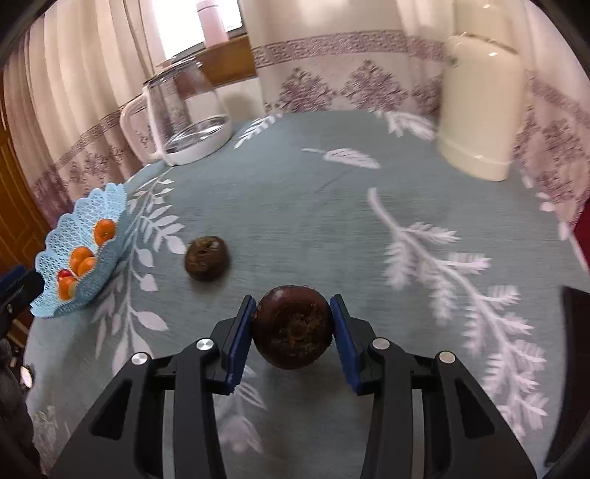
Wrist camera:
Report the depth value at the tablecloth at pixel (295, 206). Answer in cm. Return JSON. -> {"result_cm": 21.9}
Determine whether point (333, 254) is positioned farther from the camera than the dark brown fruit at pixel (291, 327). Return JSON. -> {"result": true}
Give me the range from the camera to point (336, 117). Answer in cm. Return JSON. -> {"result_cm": 37.1}
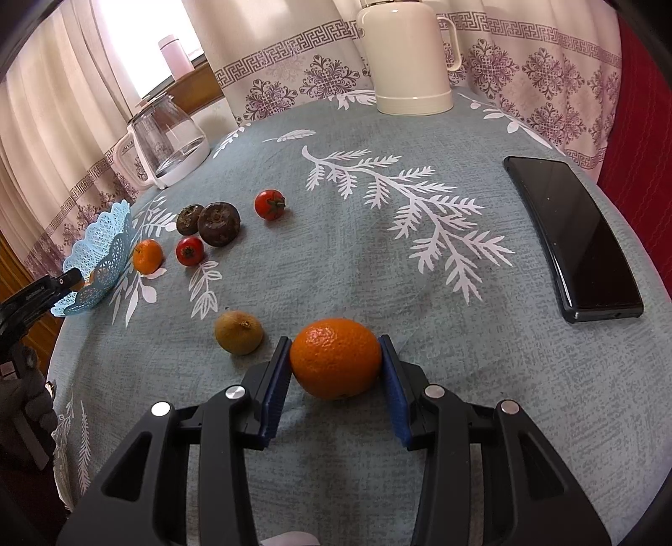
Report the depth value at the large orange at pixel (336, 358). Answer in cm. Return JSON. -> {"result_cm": 9.6}
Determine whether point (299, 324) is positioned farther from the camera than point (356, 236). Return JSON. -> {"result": false}
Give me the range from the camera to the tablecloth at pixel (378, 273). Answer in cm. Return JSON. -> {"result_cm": 15.5}
